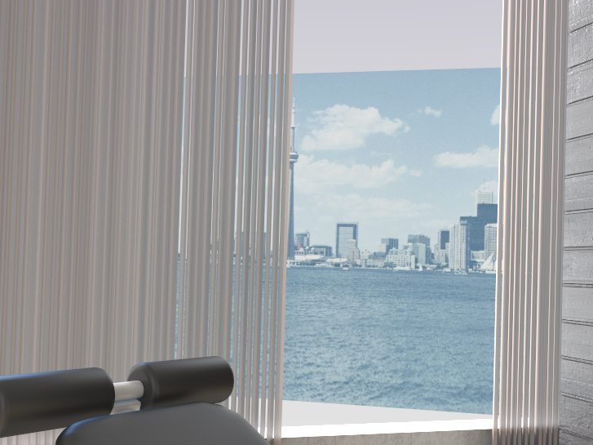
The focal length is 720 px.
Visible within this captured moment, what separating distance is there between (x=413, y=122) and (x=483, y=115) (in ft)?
9.55

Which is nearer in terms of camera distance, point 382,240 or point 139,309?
point 139,309

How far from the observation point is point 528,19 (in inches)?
123

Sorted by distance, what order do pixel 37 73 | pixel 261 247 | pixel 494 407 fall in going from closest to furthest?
pixel 37 73
pixel 261 247
pixel 494 407

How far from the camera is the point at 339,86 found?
32.6 metres

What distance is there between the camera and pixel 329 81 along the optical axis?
32.7 m

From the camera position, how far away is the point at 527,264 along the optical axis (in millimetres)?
3092

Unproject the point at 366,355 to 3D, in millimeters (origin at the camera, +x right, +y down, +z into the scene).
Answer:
(3068, 5822, 31540)

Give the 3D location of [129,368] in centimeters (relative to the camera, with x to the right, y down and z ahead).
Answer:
(-59, 52, 252)

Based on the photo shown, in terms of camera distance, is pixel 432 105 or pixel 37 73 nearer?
pixel 37 73

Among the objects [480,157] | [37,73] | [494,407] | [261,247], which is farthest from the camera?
[480,157]

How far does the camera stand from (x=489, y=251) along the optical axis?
30.9 meters

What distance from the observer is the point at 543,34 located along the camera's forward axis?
10.5 feet

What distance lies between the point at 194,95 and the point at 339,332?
1172 inches

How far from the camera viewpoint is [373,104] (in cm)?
3228

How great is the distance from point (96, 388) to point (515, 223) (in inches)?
92.6

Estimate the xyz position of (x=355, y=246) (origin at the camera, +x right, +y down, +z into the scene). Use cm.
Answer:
(258, 105, 3197)

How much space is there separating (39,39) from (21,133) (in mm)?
333

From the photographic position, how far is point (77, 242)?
246 cm

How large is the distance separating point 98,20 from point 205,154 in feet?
1.95

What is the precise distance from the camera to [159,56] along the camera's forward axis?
2.63 meters

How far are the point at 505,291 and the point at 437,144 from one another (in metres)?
29.3

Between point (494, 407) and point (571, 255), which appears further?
point (494, 407)
